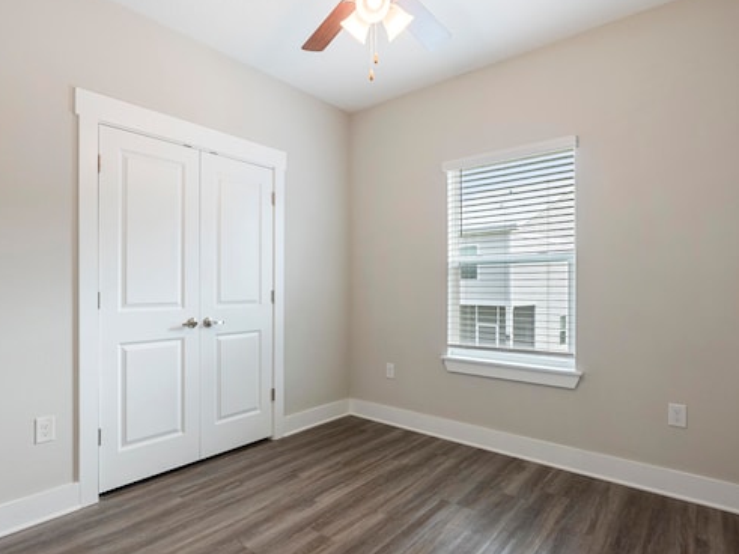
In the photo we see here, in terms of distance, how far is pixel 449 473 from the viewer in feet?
9.28

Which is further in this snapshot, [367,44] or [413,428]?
[413,428]

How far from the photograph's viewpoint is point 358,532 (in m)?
2.13

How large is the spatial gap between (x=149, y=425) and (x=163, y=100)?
1.99 m

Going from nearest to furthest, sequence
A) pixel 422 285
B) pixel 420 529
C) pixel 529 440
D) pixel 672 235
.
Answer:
pixel 420 529
pixel 672 235
pixel 529 440
pixel 422 285

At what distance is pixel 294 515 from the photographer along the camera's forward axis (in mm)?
2249

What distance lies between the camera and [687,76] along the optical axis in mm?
2569

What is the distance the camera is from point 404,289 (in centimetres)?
374

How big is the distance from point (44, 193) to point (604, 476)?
11.5 ft

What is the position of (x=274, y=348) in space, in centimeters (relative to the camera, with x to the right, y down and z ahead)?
(-74, 55, 340)

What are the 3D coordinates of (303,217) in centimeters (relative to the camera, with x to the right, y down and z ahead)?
(-56, -49, 366)

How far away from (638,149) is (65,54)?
3.22 meters

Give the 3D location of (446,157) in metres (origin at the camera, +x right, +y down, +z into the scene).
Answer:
(0.58, -0.93, 3.49)

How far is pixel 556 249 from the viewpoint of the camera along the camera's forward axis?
3.04 meters

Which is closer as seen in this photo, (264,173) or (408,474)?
(408,474)

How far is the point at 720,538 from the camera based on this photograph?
217 cm

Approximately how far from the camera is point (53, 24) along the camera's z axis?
2175 mm

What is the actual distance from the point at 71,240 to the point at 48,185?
0.29 metres

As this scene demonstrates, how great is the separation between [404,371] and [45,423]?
8.18ft

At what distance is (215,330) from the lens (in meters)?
2.97

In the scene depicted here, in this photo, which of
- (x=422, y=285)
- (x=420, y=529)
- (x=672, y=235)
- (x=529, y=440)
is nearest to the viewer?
(x=420, y=529)

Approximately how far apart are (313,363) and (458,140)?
6.99 feet

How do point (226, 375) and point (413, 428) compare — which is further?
point (413, 428)
